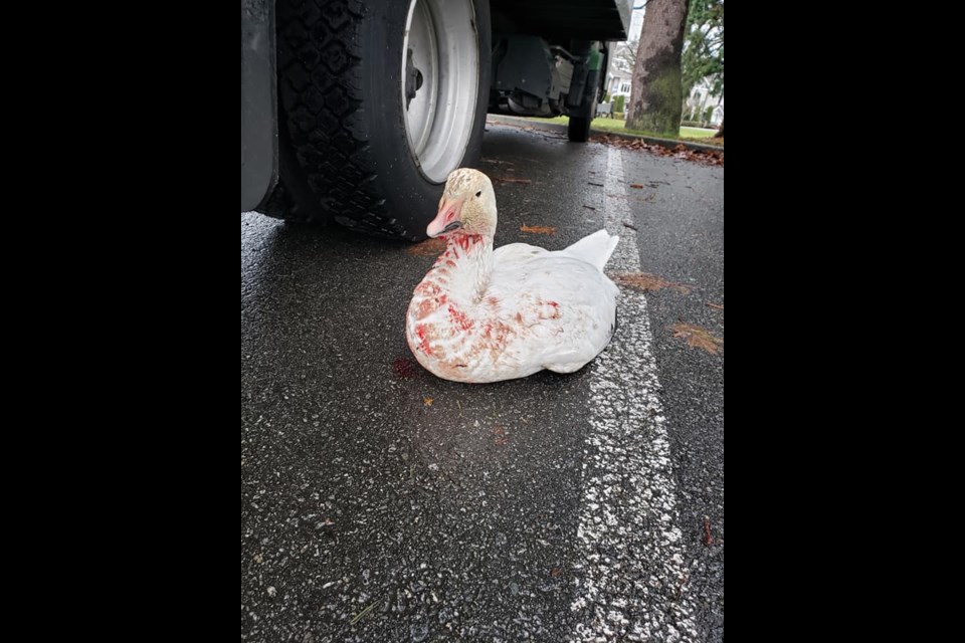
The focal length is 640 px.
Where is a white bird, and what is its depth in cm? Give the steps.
Position in the image: (506, 296)
Opposite edges: (429, 270), (612, 333)
Size in pixels = √((612 − 429)² + (333 − 270)²) = 194 px
True size ≈ 31.1 cm
Distance = focal length × true size ÷ size in pixels = 640 × 31.1 ÷ 194 = 102.6 cm
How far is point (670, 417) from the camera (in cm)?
100.3
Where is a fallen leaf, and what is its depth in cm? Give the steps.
Position in the image: (648, 281)
Opposite edges: (614, 274), (690, 290)
Size in pixels = √((690 − 614)² + (290 − 274)²) = 78 px
True size ≈ 17.9 cm
Distance = focal length × true size ÷ size in pixels = 640 × 17.9 ÷ 78 = 146.9 cm
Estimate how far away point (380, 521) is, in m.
0.790
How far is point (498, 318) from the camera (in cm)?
100.5
